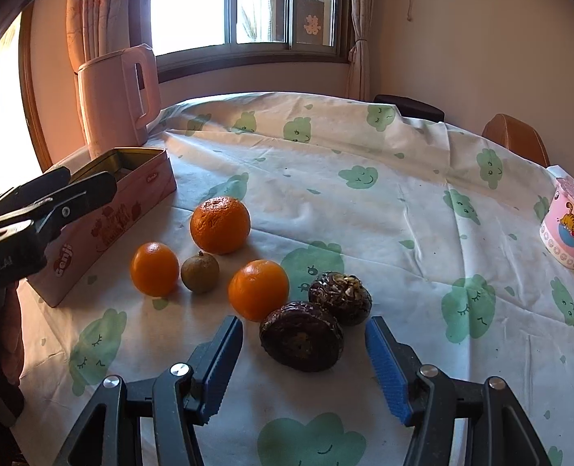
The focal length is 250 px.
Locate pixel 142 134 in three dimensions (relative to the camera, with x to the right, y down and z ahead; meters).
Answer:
(-0.290, -0.203, 0.413)

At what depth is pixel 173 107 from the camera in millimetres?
435

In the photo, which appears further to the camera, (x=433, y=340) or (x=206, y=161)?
(x=206, y=161)

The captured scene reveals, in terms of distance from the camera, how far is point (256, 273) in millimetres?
131

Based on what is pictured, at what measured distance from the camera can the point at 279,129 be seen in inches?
13.97

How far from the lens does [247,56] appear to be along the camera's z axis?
120.4 centimetres

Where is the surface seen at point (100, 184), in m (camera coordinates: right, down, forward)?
(-0.102, -0.029, 0.106)

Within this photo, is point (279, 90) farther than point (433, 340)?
Yes

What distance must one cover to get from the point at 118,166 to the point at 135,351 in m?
0.304

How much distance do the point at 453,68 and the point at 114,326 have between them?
8.355 ft

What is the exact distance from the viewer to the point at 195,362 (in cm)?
7.7

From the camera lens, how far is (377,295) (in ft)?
0.494

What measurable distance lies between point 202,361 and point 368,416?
0.281ft

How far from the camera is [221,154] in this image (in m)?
0.305

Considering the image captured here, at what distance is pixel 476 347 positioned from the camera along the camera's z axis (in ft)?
0.363

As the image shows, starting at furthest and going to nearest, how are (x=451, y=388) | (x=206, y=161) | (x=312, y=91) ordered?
(x=312, y=91)
(x=206, y=161)
(x=451, y=388)

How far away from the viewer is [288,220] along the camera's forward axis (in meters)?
0.210

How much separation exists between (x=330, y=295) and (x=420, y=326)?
0.066 m

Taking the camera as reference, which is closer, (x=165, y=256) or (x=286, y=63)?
(x=165, y=256)

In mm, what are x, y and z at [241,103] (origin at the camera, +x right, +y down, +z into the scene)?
(-79, -223, 381)

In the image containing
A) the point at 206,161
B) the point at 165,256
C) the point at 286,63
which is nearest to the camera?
the point at 165,256

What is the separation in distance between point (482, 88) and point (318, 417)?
8.118 feet

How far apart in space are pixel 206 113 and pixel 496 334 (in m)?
0.498
